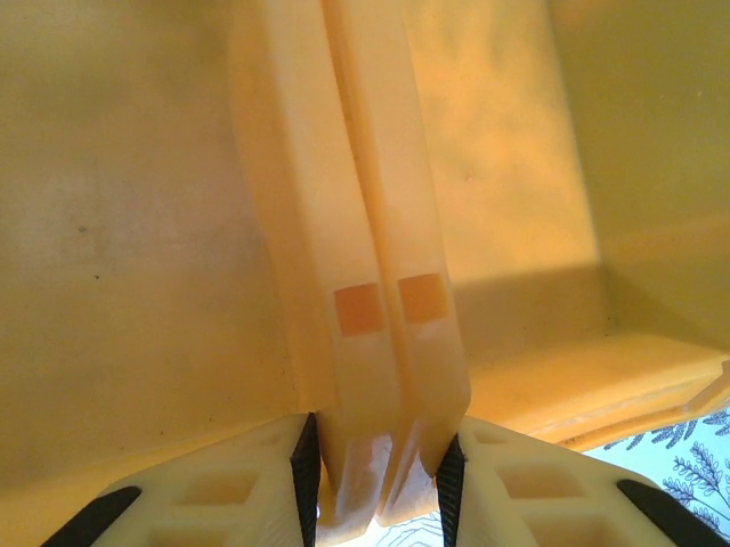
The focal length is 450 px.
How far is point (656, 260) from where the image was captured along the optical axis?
0.493 ft

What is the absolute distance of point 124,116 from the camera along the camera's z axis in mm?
130

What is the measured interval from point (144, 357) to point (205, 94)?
81 mm

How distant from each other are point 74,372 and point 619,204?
18.3 cm

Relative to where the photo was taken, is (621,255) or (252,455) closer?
(252,455)

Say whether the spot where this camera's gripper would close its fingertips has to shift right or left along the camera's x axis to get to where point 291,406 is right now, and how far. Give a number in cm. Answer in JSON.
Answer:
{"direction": "left", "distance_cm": 2.5}

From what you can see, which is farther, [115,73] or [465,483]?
[115,73]

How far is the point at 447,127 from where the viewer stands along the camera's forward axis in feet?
0.506

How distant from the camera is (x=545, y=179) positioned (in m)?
0.164

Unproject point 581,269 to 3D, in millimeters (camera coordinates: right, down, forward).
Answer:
(79, -2, 164)

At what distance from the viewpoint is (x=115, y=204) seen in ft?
0.416

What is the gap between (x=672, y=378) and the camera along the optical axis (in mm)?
124

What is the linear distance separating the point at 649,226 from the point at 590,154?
0.115 ft

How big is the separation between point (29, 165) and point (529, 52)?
17.0 centimetres

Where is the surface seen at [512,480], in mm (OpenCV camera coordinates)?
(23, 32, 69)

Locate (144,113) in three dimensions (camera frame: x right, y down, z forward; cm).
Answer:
(-6.7, -4.8, 13.1)

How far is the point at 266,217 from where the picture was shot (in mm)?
133

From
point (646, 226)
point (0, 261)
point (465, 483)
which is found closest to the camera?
point (465, 483)

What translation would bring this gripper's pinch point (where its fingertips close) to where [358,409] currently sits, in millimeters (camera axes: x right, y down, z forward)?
(-3, -13, -22)

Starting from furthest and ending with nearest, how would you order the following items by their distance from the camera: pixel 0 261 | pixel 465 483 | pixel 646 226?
1. pixel 646 226
2. pixel 0 261
3. pixel 465 483

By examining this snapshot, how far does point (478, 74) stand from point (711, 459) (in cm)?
17.7

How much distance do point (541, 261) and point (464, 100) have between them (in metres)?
0.064

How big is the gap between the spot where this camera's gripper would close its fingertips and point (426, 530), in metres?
0.067

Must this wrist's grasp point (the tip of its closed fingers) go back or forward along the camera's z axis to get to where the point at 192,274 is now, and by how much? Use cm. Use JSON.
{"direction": "forward", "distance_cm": 3.7}

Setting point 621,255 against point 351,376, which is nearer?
point 351,376

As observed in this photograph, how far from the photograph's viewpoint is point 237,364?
13.0cm

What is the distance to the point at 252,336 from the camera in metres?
0.133
